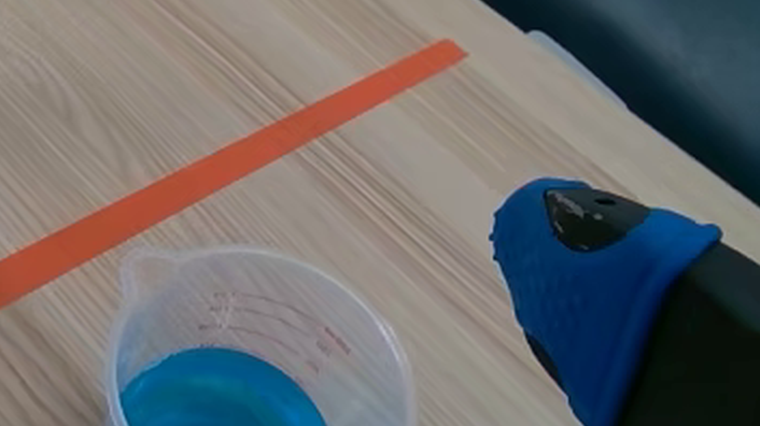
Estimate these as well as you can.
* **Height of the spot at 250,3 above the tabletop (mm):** 0
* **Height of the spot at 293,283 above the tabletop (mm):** 82
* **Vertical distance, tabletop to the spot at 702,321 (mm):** 244
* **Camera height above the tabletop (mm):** 300
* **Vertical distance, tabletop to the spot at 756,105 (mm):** 15
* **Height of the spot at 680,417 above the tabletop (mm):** 234
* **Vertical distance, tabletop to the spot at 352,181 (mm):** 0
